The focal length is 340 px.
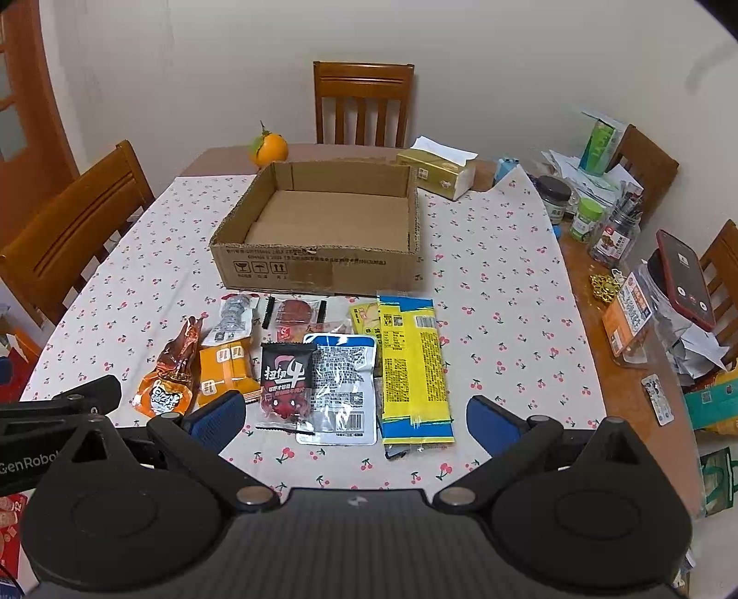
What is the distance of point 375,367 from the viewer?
348 mm

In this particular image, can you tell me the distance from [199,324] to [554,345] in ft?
1.432

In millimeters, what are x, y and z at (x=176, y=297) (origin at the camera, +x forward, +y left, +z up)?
(423, 267, 6)

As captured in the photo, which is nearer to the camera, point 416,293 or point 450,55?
point 416,293

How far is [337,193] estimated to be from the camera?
23.17 inches

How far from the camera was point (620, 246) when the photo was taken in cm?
47.7

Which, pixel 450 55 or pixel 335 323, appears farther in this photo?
pixel 450 55

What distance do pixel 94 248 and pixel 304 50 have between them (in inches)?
42.50

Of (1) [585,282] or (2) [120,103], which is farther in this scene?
(2) [120,103]

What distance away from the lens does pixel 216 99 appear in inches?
48.26

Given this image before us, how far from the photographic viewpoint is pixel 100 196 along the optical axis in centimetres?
52.2

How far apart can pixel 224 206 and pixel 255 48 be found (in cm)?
99.8

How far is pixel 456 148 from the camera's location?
1.351 m

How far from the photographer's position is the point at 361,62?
43.61 inches

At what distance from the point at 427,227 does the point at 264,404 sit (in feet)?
1.241

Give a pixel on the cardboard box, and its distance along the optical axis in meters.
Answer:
(322, 272), 0.405 meters

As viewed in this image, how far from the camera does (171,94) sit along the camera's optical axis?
3.895 ft

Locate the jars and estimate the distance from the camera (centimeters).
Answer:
[616, 235], 47.1 centimeters

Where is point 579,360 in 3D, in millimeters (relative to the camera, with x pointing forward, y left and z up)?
(380, -275, -76)
